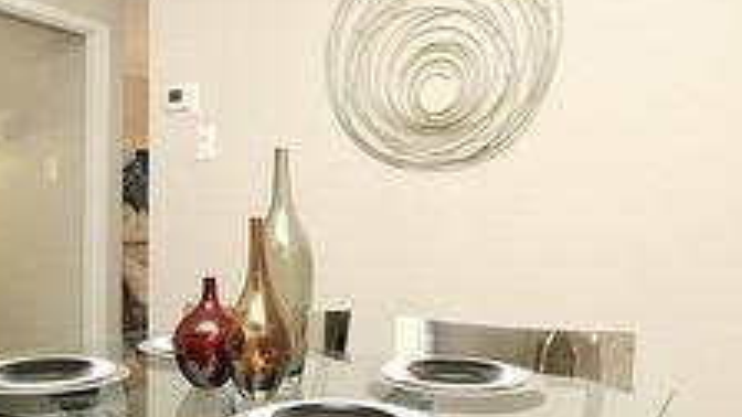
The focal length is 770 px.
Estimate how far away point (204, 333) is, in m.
1.34
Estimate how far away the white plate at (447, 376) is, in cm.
142.3
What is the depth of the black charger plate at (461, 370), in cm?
149.4
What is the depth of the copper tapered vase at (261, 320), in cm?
132.7
